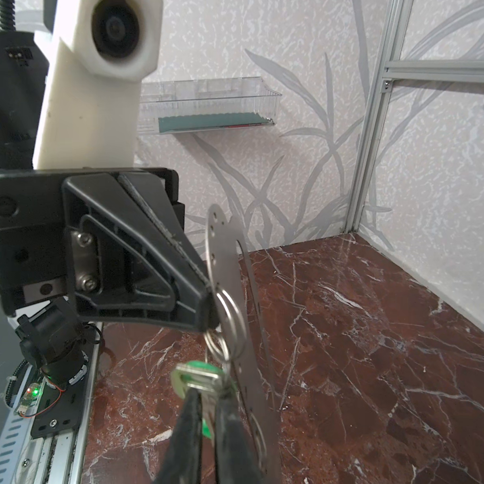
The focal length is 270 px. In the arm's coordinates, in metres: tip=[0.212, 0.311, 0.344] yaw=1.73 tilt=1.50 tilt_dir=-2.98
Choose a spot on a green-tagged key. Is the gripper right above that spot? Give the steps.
Green-tagged key: at (195, 377)
Where the gripper would land: (201, 399)
Error right in the image ≈ -0.002 m
Error up in the image ≈ 0.002 m
Image right, in the arm's axes = (cos(yaw), sin(yaw)) = (cos(1.73), sin(1.73)) = (-0.159, 0.987)
Image up, in the arm's axes = (-sin(yaw), cos(yaw)) = (-0.987, -0.159)
Move = error right · image right + error up · image up = -0.002 · (-0.159, 0.987) + 0.002 · (-0.987, -0.159) = (-0.002, -0.002) m
New position = tip + move = (0.212, 0.311) + (-0.002, -0.002) = (0.210, 0.309) m
Distance to move = √((-0.002)² + (-0.002)²) = 0.003 m
Lined up (within 0.02 m)? 0.003 < 0.02, so yes
